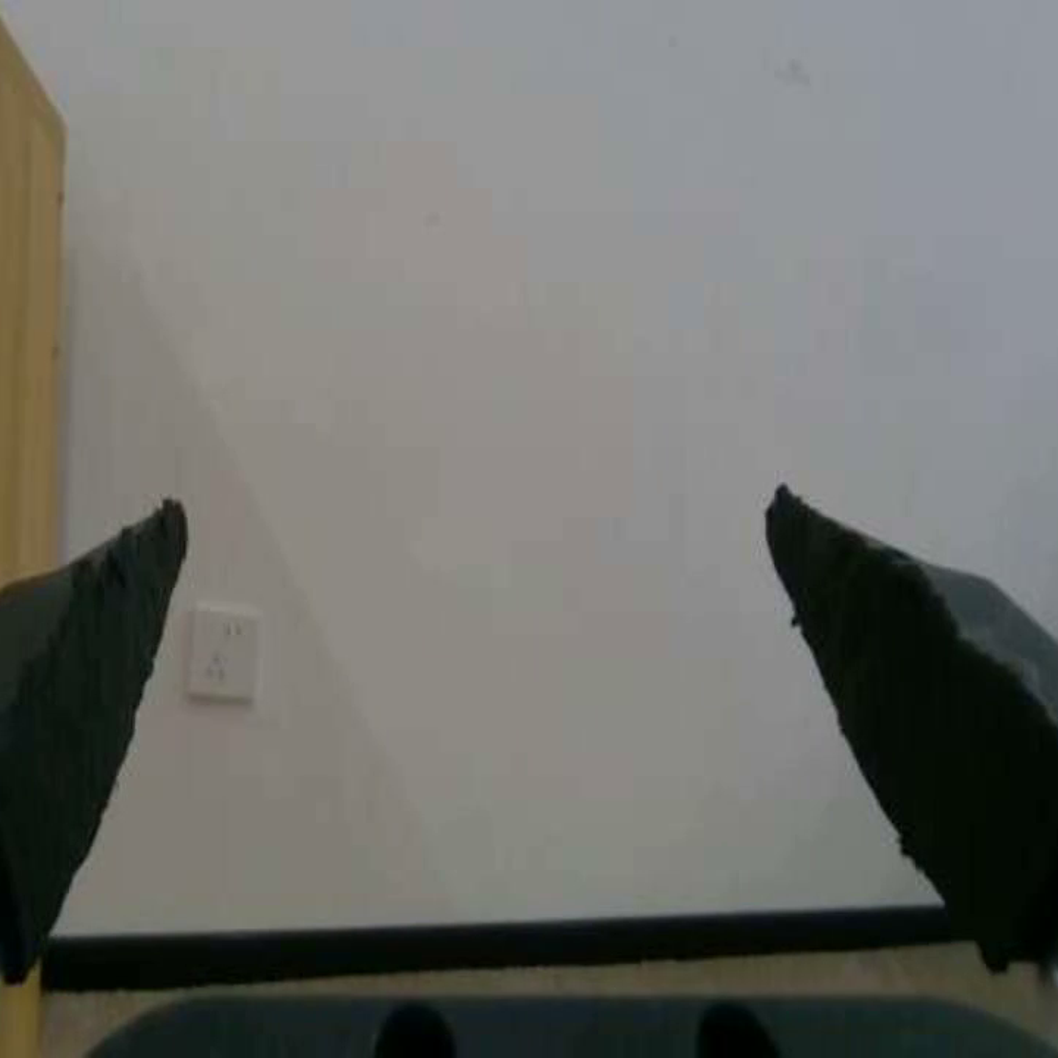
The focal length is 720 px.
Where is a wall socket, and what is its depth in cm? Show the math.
Position in the image: (224, 670)
Edges: (188, 653), (257, 653)
Size in the image = 257 - 188 = 69 px
Real size: about 8.5 cm
Depth = focal length * real size / size in the image = 720 * 8.5 / 69 = 88.7 cm
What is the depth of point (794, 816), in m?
1.073
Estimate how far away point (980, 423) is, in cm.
109.2
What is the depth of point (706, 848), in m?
1.048
